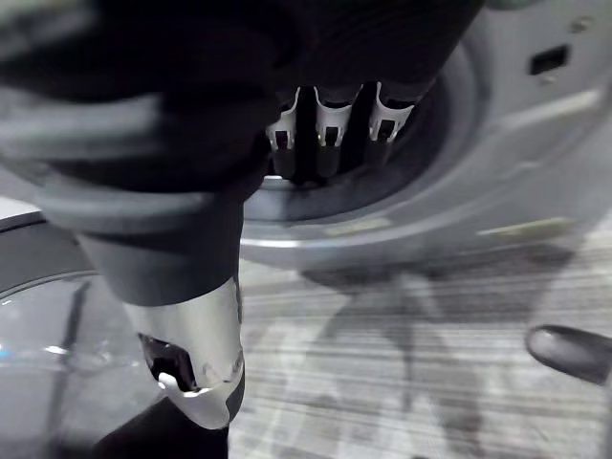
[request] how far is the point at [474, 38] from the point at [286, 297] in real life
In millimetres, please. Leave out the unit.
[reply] 700
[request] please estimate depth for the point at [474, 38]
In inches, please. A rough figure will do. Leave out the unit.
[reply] 5
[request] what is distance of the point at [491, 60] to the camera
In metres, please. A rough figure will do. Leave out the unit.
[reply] 0.14
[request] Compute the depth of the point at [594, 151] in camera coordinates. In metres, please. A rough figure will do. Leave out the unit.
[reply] 0.21
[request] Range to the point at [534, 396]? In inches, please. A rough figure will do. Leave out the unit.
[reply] 18
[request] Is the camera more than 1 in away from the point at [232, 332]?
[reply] yes
